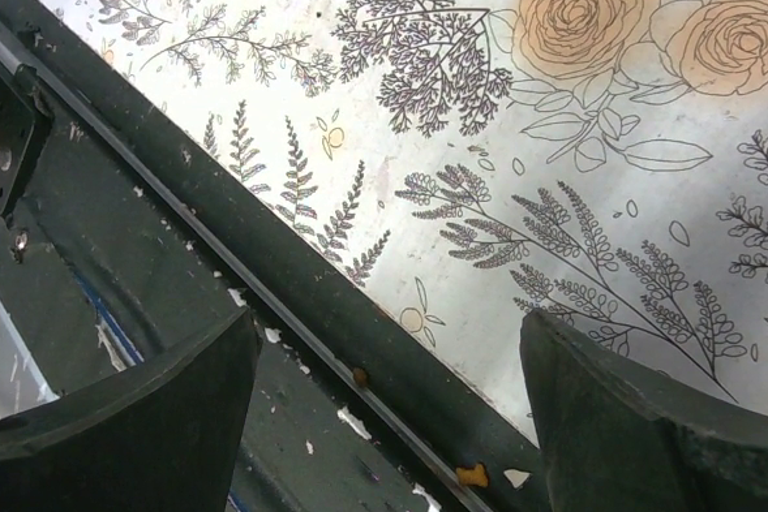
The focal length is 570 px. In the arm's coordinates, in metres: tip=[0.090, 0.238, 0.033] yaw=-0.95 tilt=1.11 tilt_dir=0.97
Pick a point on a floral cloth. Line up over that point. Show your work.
Floral cloth: at (586, 125)
Spot straight below the gripper: (445, 321)
Offset right in the picture ≈ 0.046 m
Offset up in the picture ≈ 0.053 m
Picture right, in the arm's axes = (cos(yaw), sin(yaw)) = (cos(-0.95), sin(-0.95)) = (0.582, -0.813)
Picture up, in the arm's axes = (-sin(yaw), cos(yaw)) = (0.813, 0.582)
Move = offset right · picture right + offset up · picture up = 0.046 · (0.582, -0.813) + 0.053 · (0.813, 0.582) = (0.070, -0.007) m
Goal = tip + move = (0.090, 0.238) + (0.070, -0.007) = (0.160, 0.231) m
Distance to move = √(0.070² + (-0.007)²) = 0.070 m
Already lined up (within 0.02 m)? 0.070 ≥ 0.02, so no
